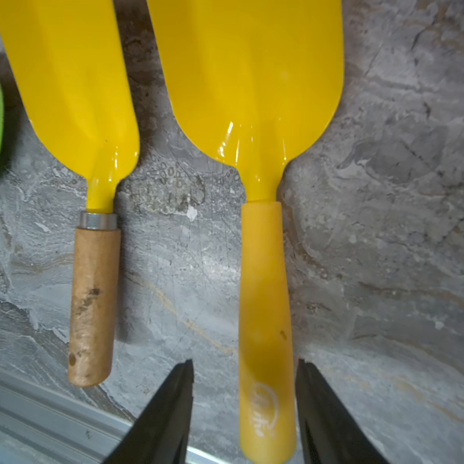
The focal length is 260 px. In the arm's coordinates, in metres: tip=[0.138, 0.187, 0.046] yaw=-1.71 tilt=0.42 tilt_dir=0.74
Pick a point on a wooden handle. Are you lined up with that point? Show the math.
Wooden handle: at (98, 244)
Spot straight below the gripper: (252, 367)
Error right in the image ≈ -0.091 m
Error up in the image ≈ 0.034 m
Image right, in the arm's axes = (cos(yaw), sin(yaw)) = (cos(-1.71), sin(-1.71)) = (-0.139, -0.990)
Image up, in the arm's axes = (-sin(yaw), cos(yaw)) = (0.990, -0.139)
Move = error right × image right + error up × image up = -0.091 × (-0.139, -0.990) + 0.034 × (0.990, -0.139) = (0.046, 0.085) m
Target = tip + move = (0.138, 0.187) + (0.046, 0.085) = (0.184, 0.272) m
Distance to move = √(0.046² + 0.085²) = 0.097 m
Lined up (within 0.02 m)? 0.097 ≥ 0.02, so no
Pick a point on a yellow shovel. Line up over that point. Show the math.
Yellow shovel: at (62, 39)
Spot straight below the gripper: (252, 367)
Error right in the image ≈ -0.106 m
Error up in the image ≈ 0.127 m
Image right, in the arm's axes = (cos(yaw), sin(yaw)) = (cos(-1.71), sin(-1.71)) = (-0.139, -0.990)
Image up, in the arm's axes = (-sin(yaw), cos(yaw)) = (0.990, -0.139)
Move = error right × image right + error up × image up = -0.106 × (-0.139, -0.990) + 0.127 × (0.990, -0.139) = (0.140, 0.087) m
Target = tip + move = (0.138, 0.187) + (0.140, 0.087) = (0.278, 0.274) m
Distance to move = √(0.140² + 0.087²) = 0.165 m
Lined up before moving (within 0.02 m)? 0.165 ≥ 0.02, so no
